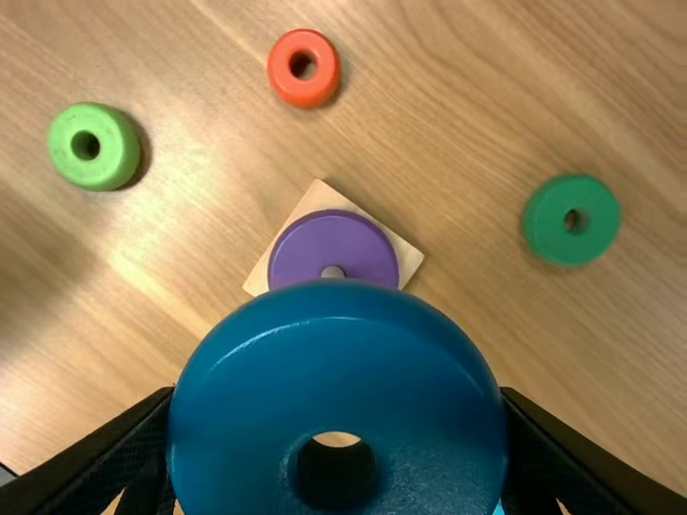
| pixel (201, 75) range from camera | 0.26 meters |
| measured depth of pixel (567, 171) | 0.27 meters |
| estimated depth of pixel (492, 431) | 0.08 meters |
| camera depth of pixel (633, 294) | 0.28 meters |
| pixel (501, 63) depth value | 0.26 meters |
